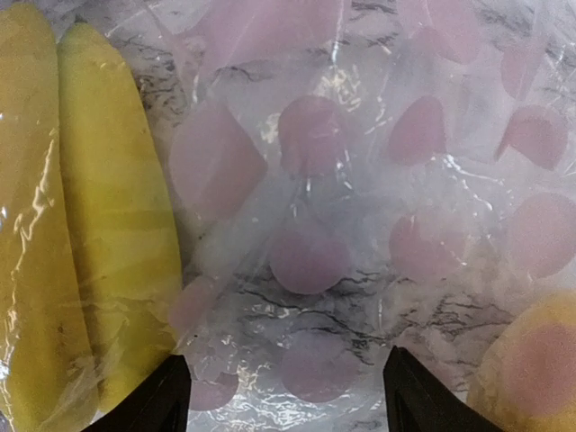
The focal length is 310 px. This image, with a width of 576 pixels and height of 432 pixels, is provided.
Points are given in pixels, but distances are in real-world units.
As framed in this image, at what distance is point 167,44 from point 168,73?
12 mm

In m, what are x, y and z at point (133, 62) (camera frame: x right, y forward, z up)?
(-0.056, 0.100, 0.058)

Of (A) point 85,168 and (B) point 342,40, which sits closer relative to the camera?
(A) point 85,168

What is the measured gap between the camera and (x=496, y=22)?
8.6 centimetres

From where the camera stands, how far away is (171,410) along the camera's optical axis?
0.075m

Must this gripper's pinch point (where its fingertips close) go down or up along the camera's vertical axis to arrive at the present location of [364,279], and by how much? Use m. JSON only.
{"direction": "up", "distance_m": 0.029}

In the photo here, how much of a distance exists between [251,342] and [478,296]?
8.8 cm

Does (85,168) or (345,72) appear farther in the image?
(345,72)

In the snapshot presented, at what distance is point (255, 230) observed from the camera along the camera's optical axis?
0.340 ft

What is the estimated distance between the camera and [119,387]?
0.070m

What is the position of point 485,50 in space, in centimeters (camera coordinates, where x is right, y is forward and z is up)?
(7.7, 8.8, 6.1)

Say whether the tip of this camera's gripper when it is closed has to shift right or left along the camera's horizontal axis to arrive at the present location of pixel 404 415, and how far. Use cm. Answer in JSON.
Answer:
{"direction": "right", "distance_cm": 3.6}

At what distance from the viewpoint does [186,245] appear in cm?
10.6

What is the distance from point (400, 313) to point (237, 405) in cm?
7.7

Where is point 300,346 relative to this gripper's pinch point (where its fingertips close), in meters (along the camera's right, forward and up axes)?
(0.005, 0.013, 0.003)

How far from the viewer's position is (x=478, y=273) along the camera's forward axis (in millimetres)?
98

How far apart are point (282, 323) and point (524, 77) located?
0.134m

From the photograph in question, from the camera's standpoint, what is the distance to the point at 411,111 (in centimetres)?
9.4

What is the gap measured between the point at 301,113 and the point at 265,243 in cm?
4.5

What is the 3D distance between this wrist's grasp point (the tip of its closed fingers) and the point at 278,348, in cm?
1.5

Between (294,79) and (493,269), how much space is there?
0.101 m

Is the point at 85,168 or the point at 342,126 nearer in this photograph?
the point at 85,168

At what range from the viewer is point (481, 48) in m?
0.088

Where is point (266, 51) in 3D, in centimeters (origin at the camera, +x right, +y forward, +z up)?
(-0.5, 9.6, 5.5)

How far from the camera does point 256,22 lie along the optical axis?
0.095 metres
